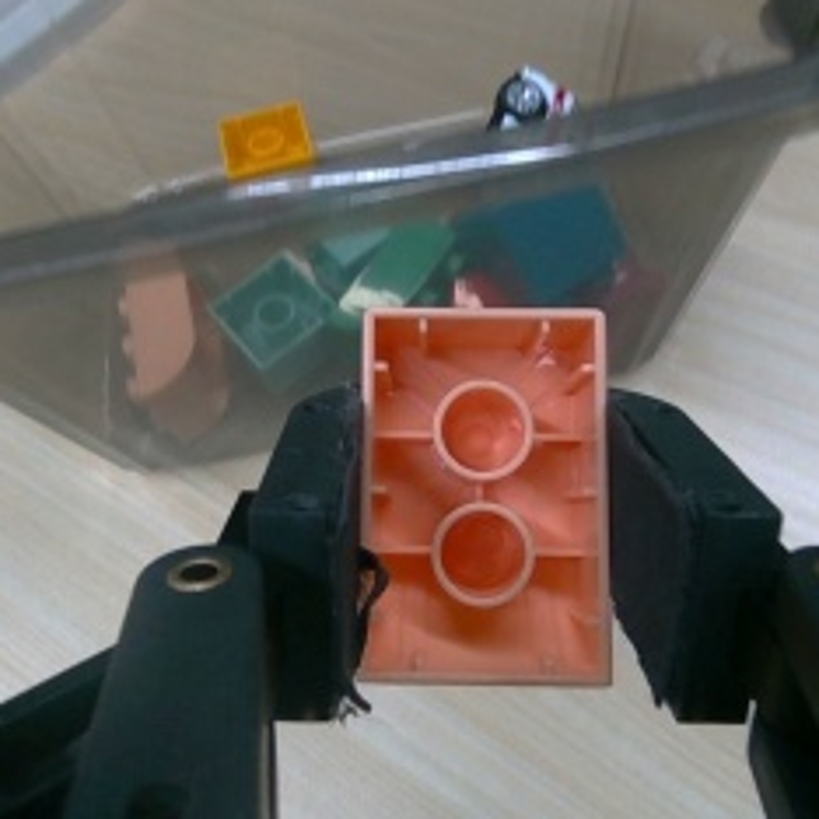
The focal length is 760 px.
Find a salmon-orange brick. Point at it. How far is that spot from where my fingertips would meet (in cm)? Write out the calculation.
Where the fingertips would meet: pixel (475, 443), depth: about 11.2 cm
Salmon-orange brick: pixel (481, 495), depth: about 9.9 cm
Ahead = object depth - fingertip depth = 9.9 - 11.2 = -1.3 cm
Right of the fingertips: about 0.0 cm
Down from the fingertips: about 0.6 cm
Straight-line distance = sqrt(ahead^2 + right^2 + down^2) = sqrt((-1.3)^2 + 0.0^2 + 0.6^2) = 1.4 cm
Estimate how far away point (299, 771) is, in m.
0.206
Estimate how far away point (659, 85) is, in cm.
23.8
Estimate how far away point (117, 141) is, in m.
0.289
